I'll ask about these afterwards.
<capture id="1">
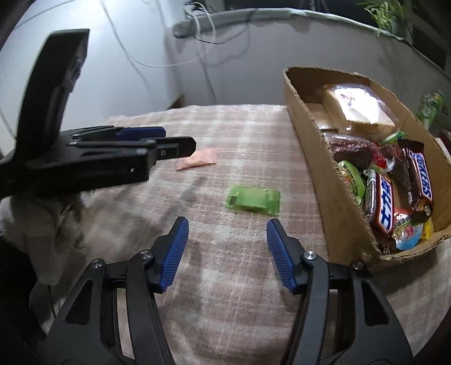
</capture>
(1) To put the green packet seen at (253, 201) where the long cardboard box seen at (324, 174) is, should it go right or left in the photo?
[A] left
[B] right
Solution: [B]
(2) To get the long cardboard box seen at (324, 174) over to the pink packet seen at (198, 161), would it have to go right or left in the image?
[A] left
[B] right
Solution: [A]
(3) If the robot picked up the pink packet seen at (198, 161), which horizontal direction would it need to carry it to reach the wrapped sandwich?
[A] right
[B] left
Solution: [A]
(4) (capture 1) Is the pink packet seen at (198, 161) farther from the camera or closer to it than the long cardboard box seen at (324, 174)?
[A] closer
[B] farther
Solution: [B]
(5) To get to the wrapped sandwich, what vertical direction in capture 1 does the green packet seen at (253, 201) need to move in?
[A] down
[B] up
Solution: [B]
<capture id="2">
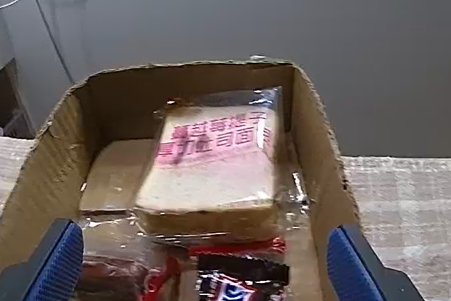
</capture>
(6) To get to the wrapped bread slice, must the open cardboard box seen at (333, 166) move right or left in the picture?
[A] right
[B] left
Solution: [B]
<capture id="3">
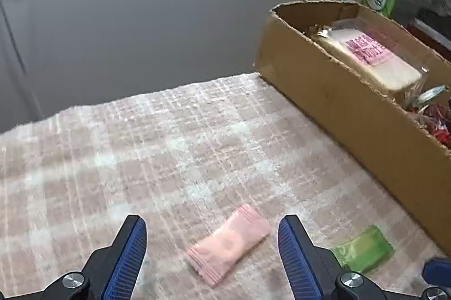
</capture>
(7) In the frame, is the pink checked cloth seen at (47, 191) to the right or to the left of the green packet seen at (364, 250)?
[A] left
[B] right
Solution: [A]
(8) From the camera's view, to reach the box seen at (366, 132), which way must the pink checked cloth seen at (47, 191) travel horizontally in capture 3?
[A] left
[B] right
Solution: [B]
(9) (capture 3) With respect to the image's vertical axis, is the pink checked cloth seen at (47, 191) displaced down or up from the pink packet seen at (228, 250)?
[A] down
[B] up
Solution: [B]
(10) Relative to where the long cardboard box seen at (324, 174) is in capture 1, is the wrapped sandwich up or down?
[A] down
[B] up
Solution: [B]
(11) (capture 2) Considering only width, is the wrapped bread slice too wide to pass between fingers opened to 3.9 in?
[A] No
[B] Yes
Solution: [A]
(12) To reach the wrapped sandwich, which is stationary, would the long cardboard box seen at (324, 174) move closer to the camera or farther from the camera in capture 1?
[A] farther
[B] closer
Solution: [A]
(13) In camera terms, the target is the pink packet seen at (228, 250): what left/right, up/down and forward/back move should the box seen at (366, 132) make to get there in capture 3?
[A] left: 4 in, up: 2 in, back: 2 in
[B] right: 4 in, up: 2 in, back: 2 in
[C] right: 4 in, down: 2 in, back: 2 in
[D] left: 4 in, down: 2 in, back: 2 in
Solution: [D]
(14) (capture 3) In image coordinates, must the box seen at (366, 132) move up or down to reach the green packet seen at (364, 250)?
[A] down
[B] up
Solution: [A]
